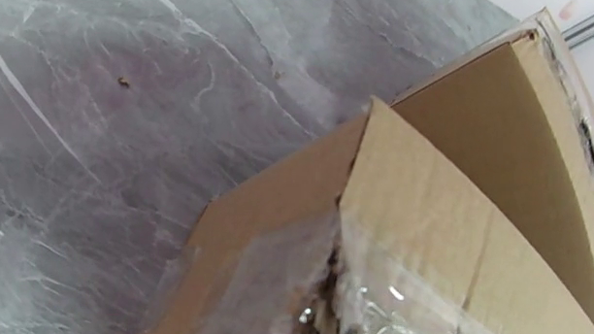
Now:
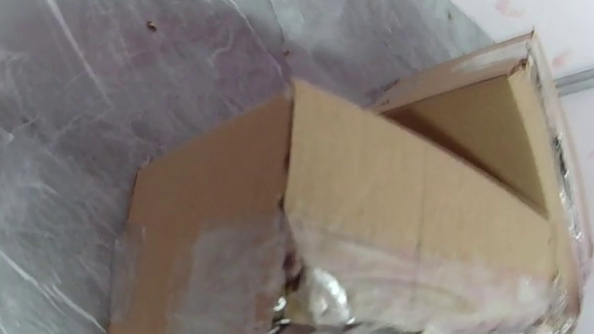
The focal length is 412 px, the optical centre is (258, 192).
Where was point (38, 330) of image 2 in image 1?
out of view
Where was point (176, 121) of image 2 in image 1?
[169, 181]
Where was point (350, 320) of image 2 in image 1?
moved
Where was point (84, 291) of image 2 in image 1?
out of view
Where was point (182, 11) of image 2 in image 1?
[155, 57]
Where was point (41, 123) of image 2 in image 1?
[28, 213]
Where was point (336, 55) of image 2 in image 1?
[333, 65]
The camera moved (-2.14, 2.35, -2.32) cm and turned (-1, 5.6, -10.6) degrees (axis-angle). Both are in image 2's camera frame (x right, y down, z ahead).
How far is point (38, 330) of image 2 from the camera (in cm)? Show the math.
In image 1: out of view, so can't triangulate
Depth ≈ 20.2 cm
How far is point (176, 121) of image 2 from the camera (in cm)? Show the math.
In image 1: (169, 181)
Lens distortion: small
Without the rotation = (169, 181) rotated by (1, -5.6, 10.6) degrees = (130, 153)
Shift in x = 130 - 176 = -46 px
Pixels from centre = 130 - 258 = -128 px
Depth = (focal length × move right - pixels from centre × move ahead) / shift = (412 × (-2.14) - (-128) × (-2.32)) / (-46) = (-881.68 - 296.96) / (-46) = -1178.64 / (-46) = 25.6 cm
